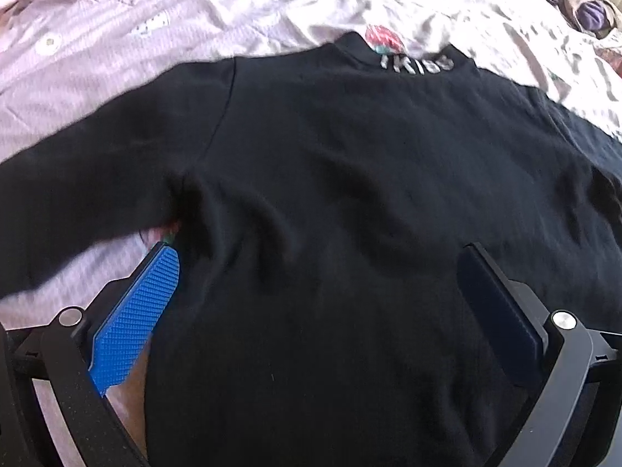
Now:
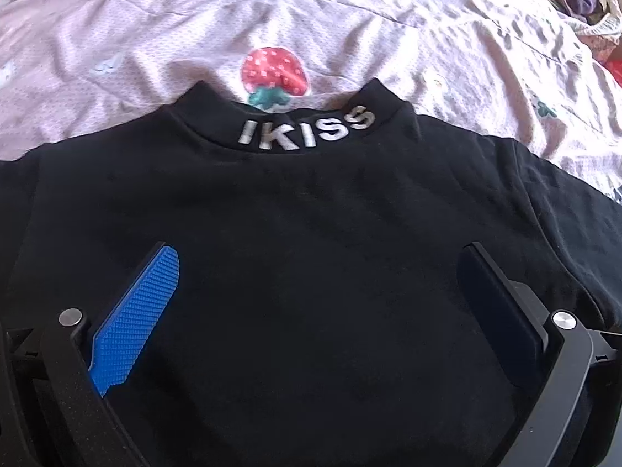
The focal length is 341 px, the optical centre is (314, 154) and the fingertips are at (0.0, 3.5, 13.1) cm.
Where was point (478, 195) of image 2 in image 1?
[518, 109]
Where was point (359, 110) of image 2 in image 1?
[443, 58]
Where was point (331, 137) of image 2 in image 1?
[431, 70]
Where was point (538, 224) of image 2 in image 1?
[559, 131]
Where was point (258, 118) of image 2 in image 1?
[389, 55]
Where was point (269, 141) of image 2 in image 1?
[399, 67]
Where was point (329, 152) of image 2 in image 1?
[433, 76]
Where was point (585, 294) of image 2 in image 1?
[598, 170]
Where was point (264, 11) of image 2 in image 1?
[365, 3]
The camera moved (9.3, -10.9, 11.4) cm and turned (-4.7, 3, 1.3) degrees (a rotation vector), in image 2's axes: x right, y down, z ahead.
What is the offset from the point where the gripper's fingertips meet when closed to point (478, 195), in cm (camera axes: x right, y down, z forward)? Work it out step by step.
In image 1: (518, 109)
Lens distortion: too large to triangulate
Estimated depth ≈ 21.4 cm
Right of the camera ≈ 11.3 cm
Down from the camera ≈ 2.8 cm
Offset = (right, down, depth) - fingertips = (11.3, 2.8, 21.4) - (0.0, 3.5, 13.1) = (11.3, -0.7, 8.3) cm
Between the fingers? no
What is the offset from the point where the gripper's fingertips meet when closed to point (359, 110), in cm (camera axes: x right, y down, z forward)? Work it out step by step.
In image 1: (443, 58)
Lens distortion: too large to triangulate
Estimated depth ≈ 24.0 cm
Right of the camera = (x - centre x) · depth / focal length = (359 - 314) · 24.0 / 341 = 3.2 cm
Down from the camera = (y - centre y) · depth / focal length = (110 - 154) · 24.0 / 341 = -3.1 cm
Offset = (right, down, depth) - fingertips = (3.2, -3.1, 24.0) - (0.0, 3.5, 13.1) = (3.2, -6.6, 10.9) cm
Between the fingers? no
